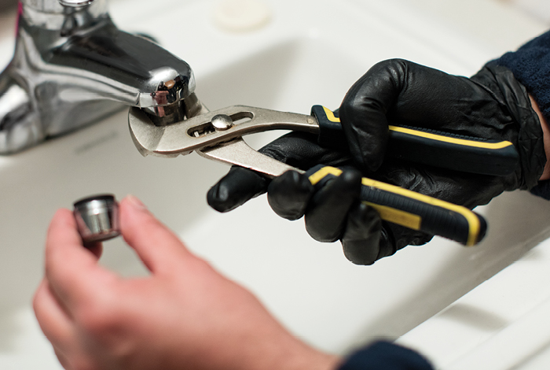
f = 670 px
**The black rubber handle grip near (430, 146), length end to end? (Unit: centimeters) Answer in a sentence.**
The object referred to as the black rubber handle grip near (430, 146) is roughly 11.3 centimeters long.

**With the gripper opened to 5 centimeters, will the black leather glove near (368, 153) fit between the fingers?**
no

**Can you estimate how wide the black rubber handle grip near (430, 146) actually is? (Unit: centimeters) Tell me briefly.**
The black rubber handle grip near (430, 146) measures 1.9 centimeters across.

